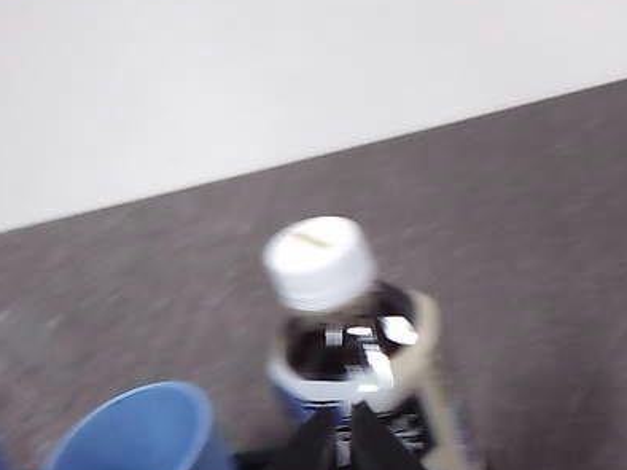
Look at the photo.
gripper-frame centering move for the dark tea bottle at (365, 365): 8 millimetres to the right / 42 millimetres down
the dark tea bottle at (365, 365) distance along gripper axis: 95 millimetres
